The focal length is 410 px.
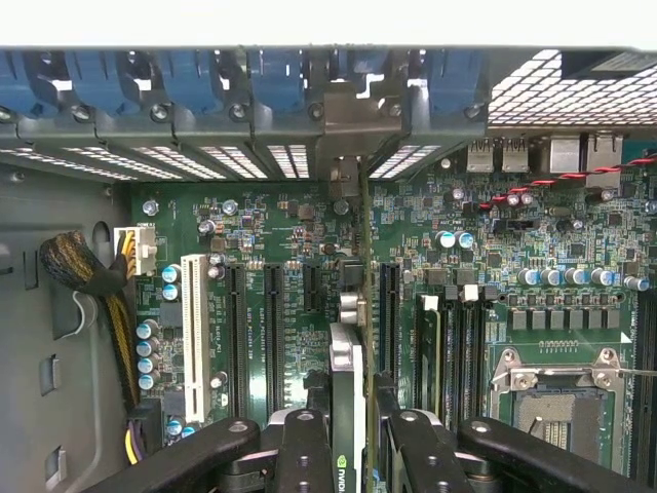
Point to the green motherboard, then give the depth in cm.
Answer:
(493, 236), 21.9 cm

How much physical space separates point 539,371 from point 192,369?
185mm

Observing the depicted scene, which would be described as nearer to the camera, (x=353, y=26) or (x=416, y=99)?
(x=353, y=26)

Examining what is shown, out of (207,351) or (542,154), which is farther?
(207,351)

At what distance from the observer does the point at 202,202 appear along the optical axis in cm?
21.4

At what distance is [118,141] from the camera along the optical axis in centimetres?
11.0

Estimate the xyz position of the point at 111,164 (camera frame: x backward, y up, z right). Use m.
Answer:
(-0.149, 0.032, -0.080)

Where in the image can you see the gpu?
[345, 354]

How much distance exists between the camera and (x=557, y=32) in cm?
6.4

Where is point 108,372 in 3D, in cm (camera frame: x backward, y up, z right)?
(-20.1, -6.1, -11.0)

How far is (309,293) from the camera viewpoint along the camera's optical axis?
0.700 feet

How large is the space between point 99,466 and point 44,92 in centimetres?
17.6

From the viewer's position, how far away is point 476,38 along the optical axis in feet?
0.209

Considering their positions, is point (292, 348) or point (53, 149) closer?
point (53, 149)

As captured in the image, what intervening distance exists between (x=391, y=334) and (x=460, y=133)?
5.26 inches

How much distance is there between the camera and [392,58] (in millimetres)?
98

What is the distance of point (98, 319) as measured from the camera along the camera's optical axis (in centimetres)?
19.2

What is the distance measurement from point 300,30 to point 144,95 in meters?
0.057

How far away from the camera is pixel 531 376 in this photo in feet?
0.718
